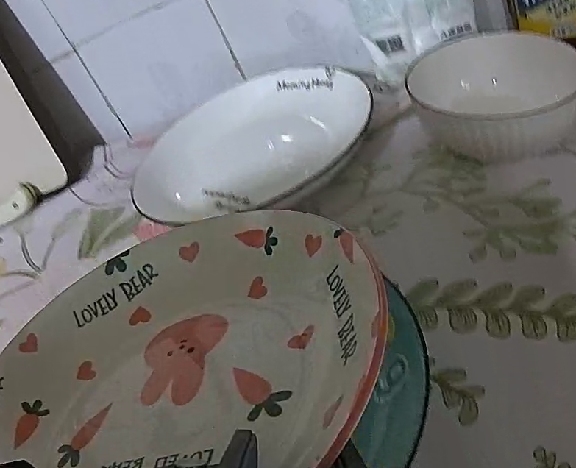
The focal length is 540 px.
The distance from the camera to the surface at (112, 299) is 9.8 inches.
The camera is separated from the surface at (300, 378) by 6.9 inches.
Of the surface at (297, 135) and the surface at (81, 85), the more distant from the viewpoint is the surface at (81, 85).
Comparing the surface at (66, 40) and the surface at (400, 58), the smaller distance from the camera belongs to the surface at (400, 58).
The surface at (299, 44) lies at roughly 19.5 inches from the camera.
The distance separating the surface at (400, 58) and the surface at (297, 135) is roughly 4.3 inches.
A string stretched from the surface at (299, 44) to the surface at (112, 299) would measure 13.2 inches.
